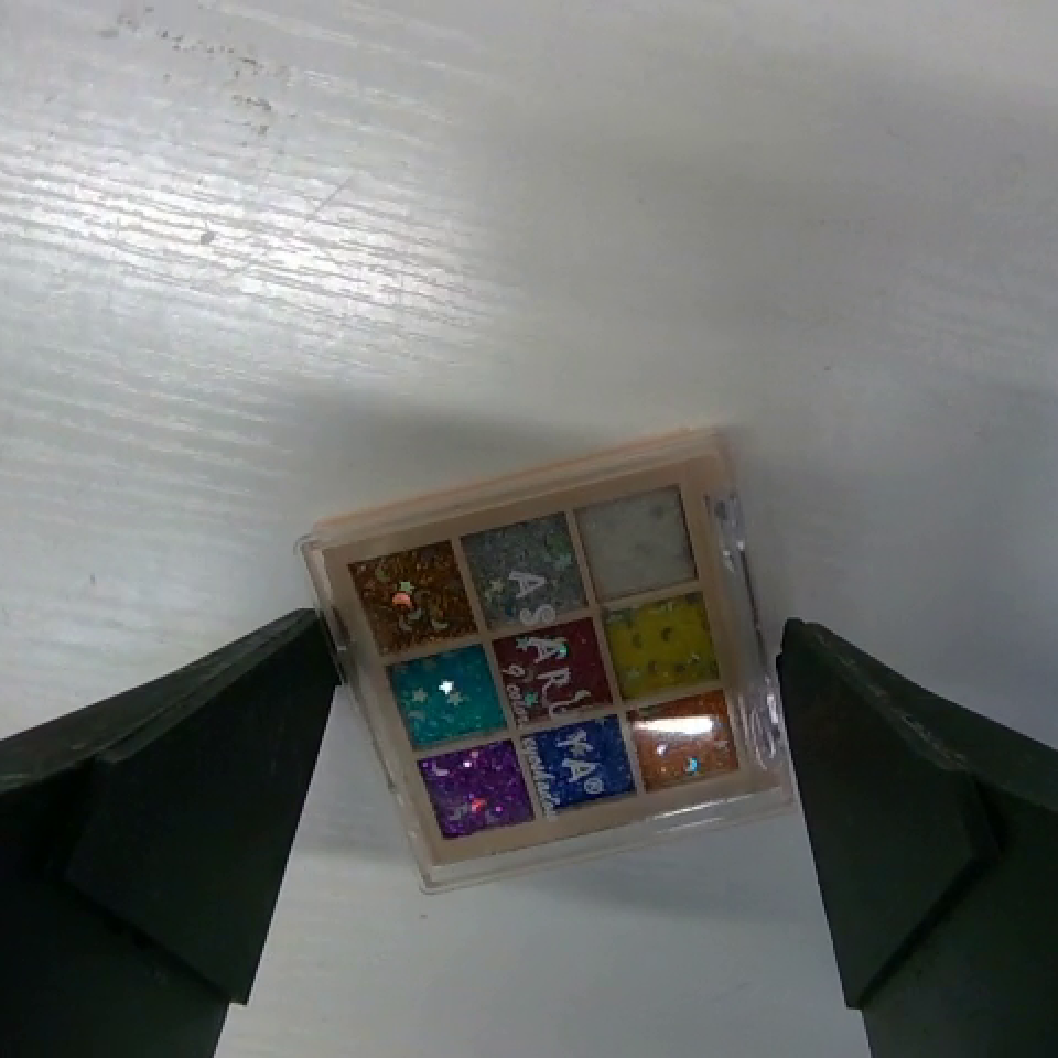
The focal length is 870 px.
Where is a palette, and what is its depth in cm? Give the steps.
Position in the image: (545, 629)
Edge pixels: (364, 711), (752, 616)
Apparent size = √((752 - 364)² + (711 - 616)²) = 399 px
True size ≈ 7.0 cm
Depth = focal length × true size / apparent size = 870 × 7.0 / 399 = 15.3 cm
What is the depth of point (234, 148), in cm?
12.6
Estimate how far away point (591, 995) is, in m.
0.18
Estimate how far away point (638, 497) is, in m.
0.14
